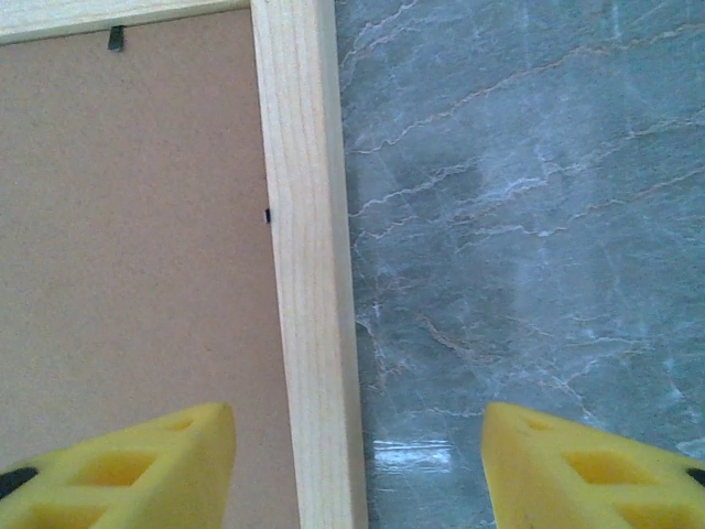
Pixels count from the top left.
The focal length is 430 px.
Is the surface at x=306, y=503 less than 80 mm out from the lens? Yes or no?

no

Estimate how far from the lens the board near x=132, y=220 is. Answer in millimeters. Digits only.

158

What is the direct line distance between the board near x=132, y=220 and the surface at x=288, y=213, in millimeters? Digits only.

68

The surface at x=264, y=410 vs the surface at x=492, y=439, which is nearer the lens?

surface at x=492, y=439

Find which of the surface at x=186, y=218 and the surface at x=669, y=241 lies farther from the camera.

surface at x=186, y=218

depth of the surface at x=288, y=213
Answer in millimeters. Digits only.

130

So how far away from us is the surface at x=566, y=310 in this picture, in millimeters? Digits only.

140

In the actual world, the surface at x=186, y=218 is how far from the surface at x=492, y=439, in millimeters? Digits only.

123

